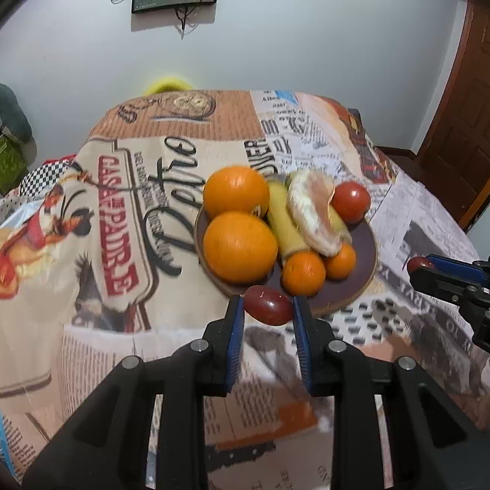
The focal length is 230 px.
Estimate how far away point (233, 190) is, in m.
0.204
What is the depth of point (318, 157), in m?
0.391
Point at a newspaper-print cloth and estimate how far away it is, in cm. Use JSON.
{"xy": [100, 279], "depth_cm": 17.5}
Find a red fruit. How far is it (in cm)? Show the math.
Pixel: (351, 199)
Endpoints: (339, 184), (363, 217)
Apparent size = sqrt((363 - 339)^2 + (217 - 184)^2) = 41 px
Physical size ≈ 4.6 cm
Distance from the camera = focal length * physical size / apparent size = 230 * 4.6 / 41 = 25.8 cm
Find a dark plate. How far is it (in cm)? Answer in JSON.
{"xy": [335, 295], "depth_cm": 20.2}
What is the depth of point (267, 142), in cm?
39.4
